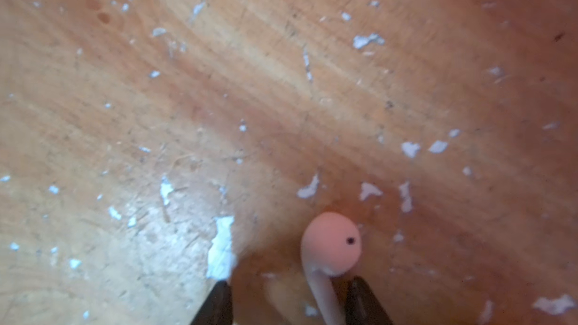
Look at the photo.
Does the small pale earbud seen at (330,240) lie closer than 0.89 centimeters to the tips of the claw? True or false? false
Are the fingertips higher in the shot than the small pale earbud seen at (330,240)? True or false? false
